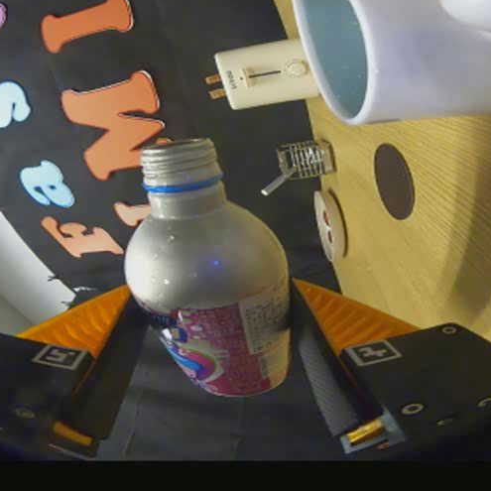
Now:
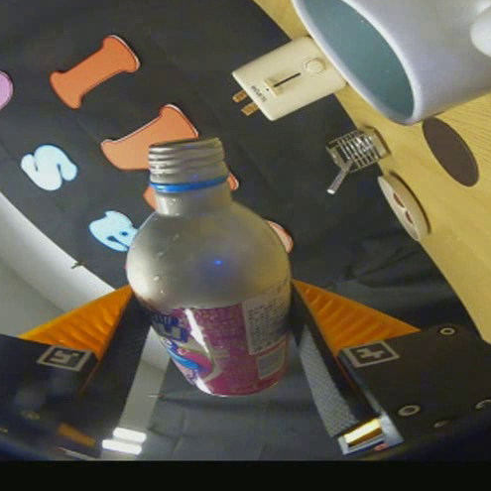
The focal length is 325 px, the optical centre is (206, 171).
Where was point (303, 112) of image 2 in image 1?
[266, 109]
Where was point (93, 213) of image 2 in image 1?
[29, 160]
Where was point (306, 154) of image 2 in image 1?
[254, 150]
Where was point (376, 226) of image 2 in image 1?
[296, 238]
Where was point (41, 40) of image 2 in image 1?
out of view
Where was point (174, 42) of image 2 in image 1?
[170, 13]
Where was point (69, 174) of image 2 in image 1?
[21, 115]
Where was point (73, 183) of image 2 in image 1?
[21, 124]
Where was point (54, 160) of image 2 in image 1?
[11, 98]
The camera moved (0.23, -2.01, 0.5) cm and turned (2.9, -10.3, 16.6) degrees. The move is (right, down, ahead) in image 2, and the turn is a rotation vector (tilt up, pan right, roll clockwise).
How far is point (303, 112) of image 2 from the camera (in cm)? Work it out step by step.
Match in image 1: (266, 109)
Lens distortion: too large to triangulate
Depth by eye ≈ 91.8 cm
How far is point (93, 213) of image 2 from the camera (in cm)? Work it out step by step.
Match in image 1: (29, 160)
Lens distortion: too large to triangulate
Depth by eye ≈ 116.5 cm
